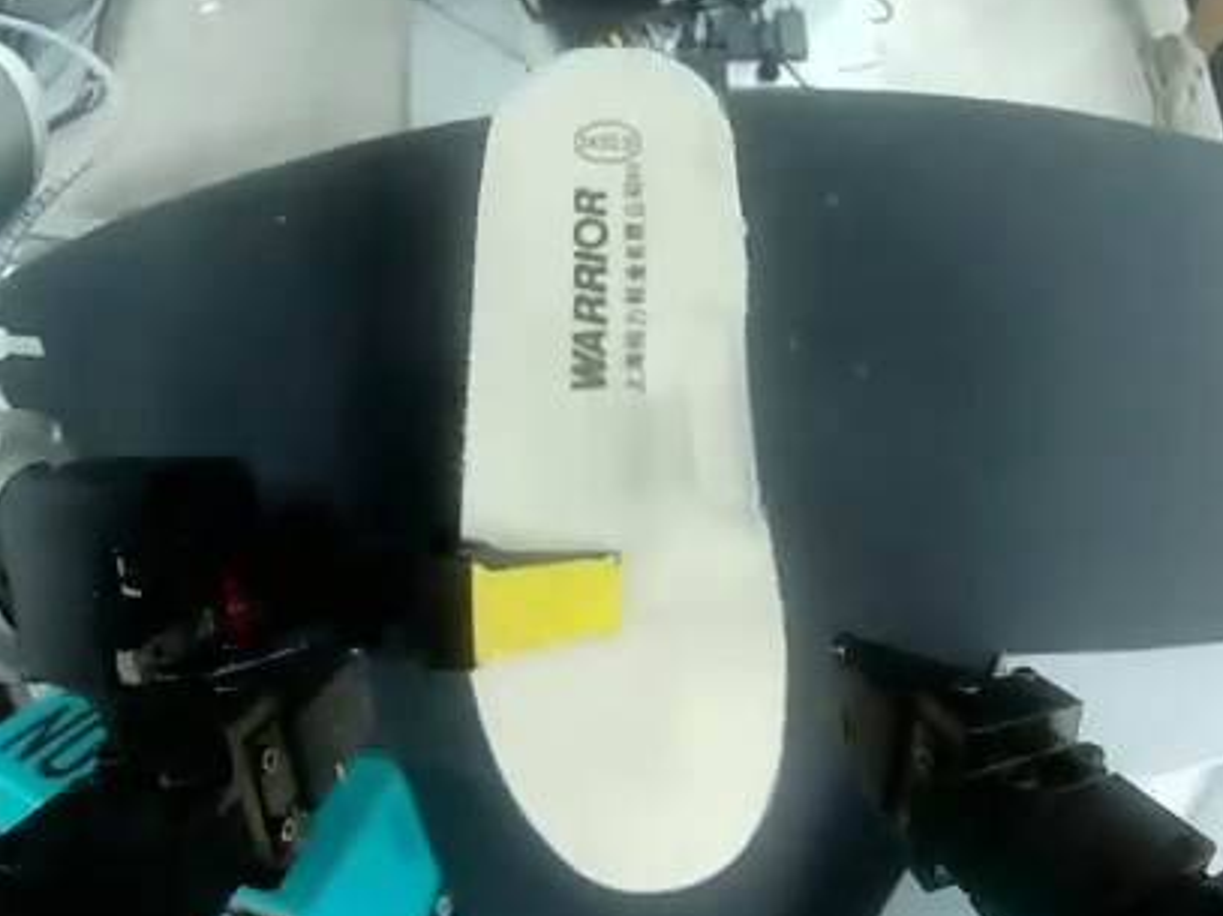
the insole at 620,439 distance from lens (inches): 6.0
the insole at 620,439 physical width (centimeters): 7.1
